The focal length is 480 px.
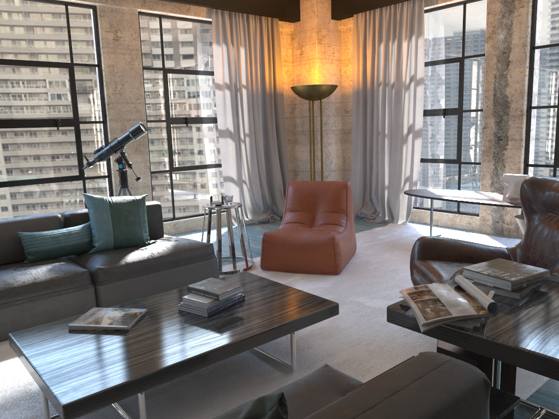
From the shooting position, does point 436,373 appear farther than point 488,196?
No

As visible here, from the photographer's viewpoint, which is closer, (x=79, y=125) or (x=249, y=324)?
(x=249, y=324)

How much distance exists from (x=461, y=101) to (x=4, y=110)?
5.08 metres

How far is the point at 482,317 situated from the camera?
1.73 meters

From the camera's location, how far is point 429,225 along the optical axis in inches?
247

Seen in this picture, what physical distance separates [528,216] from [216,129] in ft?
14.3

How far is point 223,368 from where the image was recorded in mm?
2657

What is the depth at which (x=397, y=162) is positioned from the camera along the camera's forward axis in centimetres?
623

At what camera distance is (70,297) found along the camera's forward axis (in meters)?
3.37

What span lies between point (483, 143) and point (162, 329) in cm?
456

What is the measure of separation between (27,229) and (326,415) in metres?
3.32

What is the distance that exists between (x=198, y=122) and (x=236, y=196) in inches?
43.4

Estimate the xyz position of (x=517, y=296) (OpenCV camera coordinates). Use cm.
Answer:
(99, 36, 202)

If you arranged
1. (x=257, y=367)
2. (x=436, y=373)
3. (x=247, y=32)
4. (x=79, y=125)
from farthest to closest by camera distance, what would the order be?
(x=247, y=32) → (x=79, y=125) → (x=257, y=367) → (x=436, y=373)

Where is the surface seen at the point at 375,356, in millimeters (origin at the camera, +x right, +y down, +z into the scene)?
(547, 839, 2762)

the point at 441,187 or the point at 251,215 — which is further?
the point at 251,215

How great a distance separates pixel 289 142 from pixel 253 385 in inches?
205

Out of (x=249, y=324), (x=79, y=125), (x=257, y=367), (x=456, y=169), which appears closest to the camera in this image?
(x=249, y=324)

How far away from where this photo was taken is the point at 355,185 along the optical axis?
692 centimetres

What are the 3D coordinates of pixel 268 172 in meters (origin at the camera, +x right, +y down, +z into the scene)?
(-0.15, -0.52, 6.85)

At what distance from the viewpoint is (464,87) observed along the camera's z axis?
580 centimetres

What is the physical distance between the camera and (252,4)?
6.36 m

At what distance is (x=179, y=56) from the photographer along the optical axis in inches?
239
